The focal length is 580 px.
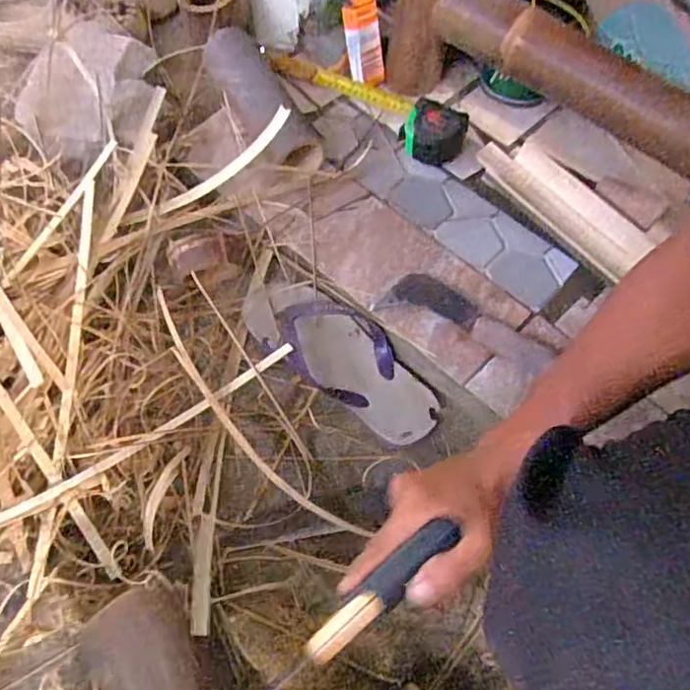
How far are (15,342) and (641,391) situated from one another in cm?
58.6

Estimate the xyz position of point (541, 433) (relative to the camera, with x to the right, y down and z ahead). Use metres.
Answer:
(0.146, 0.067, 0.443)

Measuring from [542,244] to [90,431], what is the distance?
56.3cm

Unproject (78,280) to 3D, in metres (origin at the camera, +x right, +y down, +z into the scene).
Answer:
(-0.293, -0.070, 0.619)

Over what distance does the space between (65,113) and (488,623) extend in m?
0.77

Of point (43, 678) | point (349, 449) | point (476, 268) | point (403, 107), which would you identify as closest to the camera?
point (43, 678)

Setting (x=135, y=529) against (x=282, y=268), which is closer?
(x=135, y=529)

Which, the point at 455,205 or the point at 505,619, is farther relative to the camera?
the point at 455,205

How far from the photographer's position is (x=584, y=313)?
68.9 cm

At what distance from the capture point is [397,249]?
71.3cm

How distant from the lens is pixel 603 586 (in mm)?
416

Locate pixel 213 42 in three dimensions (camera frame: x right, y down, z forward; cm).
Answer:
(-17.6, -40.1, 77.4)

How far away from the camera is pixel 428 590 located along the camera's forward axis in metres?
0.39

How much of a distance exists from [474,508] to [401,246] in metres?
0.39

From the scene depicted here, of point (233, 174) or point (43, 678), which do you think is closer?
point (43, 678)

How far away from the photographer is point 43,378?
57.5cm

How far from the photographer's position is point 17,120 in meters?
0.70

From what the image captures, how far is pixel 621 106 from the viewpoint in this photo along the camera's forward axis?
2.187 feet

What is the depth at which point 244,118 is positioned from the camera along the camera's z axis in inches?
30.13

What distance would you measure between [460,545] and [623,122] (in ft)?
1.71

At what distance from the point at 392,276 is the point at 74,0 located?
631 millimetres

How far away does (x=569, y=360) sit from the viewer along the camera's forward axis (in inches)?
18.55

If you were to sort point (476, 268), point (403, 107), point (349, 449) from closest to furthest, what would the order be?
1. point (349, 449)
2. point (476, 268)
3. point (403, 107)
